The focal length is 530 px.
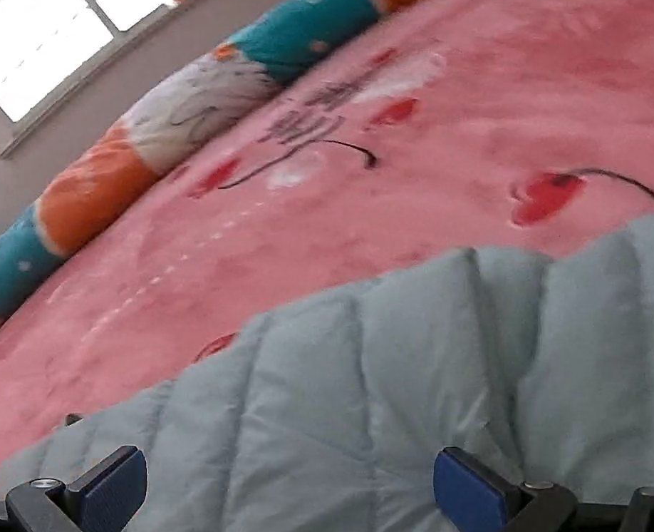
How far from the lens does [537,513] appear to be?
0.077 metres

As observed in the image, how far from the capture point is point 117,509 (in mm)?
105

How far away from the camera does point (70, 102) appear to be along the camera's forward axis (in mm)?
2105

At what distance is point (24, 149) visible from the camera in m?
2.091

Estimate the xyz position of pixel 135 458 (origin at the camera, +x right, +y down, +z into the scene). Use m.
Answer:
(-0.048, 0.047, 0.119)

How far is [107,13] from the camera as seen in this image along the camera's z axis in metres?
2.066

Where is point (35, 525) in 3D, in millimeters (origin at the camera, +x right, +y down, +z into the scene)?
(-48, 40, 69)

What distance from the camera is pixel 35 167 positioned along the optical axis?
83.33 inches

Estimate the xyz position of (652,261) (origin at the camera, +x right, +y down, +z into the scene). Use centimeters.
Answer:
(9.9, -0.5, 14.0)

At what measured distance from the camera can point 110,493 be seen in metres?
0.103

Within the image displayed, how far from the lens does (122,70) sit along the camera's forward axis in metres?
2.109

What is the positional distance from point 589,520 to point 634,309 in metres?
0.077

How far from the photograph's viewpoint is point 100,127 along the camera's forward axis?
7.050ft
